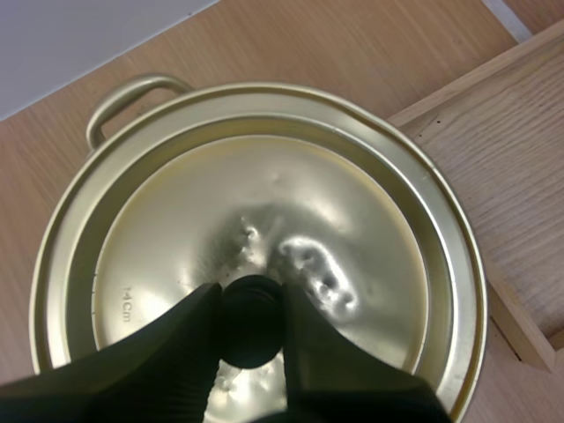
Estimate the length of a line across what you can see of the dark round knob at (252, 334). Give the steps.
Real size ≈ 3.2 cm
Opposite edges: (252, 275), (252, 368)
Apparent size = 368 − 275 = 93 px
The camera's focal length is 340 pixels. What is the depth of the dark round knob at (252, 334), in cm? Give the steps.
Depth = focal length × real size / apparent size = 340 × 3.2 / 93 = 11.7 cm
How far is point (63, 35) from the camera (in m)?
0.250
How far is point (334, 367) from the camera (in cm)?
6.3
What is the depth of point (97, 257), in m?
0.141
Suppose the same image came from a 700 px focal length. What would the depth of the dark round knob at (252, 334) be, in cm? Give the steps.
Depth = focal length × real size / apparent size = 700 × 3.2 / 93 = 24.1 cm
